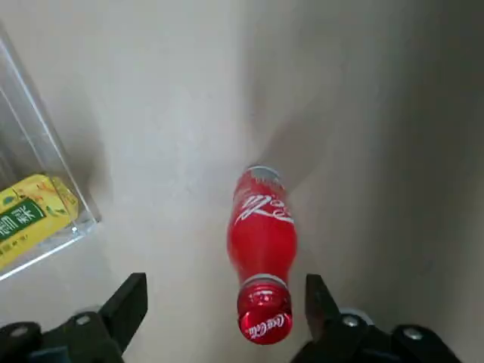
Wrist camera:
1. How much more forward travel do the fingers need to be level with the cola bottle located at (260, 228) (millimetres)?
44 millimetres
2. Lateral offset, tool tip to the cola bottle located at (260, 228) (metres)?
Right by 0.019 metres
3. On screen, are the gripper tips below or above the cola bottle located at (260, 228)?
Below
